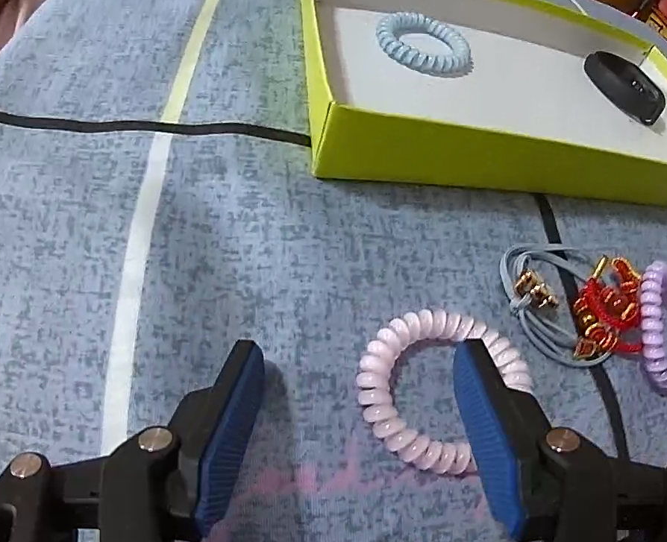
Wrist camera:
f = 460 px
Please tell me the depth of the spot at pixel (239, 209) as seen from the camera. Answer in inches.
Approximately 5.9 in.

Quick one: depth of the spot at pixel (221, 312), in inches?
It's roughly 5.2 in from the lens.

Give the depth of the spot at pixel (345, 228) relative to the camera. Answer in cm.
Close to 15.5 cm.

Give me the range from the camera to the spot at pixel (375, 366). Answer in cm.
12.9 cm.

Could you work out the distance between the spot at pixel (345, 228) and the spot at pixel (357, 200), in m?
The distance is about 0.014 m.

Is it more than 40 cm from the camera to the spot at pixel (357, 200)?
Nope.

